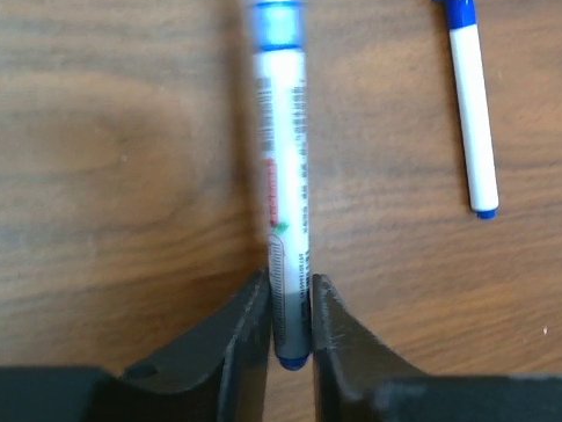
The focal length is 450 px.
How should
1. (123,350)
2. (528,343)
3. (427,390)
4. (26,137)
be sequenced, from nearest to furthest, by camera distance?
(427,390)
(26,137)
(123,350)
(528,343)

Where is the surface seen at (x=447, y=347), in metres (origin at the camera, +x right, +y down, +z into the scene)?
(0.071, 0.058, 0.186)

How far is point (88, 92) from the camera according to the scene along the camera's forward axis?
0.124 m

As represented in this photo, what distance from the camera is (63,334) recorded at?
13.6 cm

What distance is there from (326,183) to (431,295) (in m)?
0.067

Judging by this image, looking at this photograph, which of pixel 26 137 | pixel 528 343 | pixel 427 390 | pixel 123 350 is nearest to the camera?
pixel 427 390

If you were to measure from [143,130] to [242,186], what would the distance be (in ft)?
0.109

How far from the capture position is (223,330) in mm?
95

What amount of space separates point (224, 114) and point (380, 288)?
0.280 ft

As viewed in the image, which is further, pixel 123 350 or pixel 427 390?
pixel 123 350

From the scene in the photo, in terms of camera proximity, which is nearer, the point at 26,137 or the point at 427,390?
the point at 427,390

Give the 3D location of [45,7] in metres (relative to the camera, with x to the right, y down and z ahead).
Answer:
(-0.059, -0.051, 0.117)

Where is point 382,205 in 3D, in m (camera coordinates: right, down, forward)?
(0.037, -0.002, 0.160)

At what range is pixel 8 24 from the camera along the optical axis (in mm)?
116

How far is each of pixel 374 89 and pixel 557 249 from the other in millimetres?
119

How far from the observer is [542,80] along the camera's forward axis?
0.171 m

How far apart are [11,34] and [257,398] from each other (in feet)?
0.368

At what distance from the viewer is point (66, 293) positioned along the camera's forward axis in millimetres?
134

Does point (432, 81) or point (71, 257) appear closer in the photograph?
point (71, 257)

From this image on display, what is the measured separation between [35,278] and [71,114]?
47mm

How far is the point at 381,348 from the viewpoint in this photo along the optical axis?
0.085m

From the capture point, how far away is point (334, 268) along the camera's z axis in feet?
0.524

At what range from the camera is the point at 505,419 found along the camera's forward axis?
0.102 ft
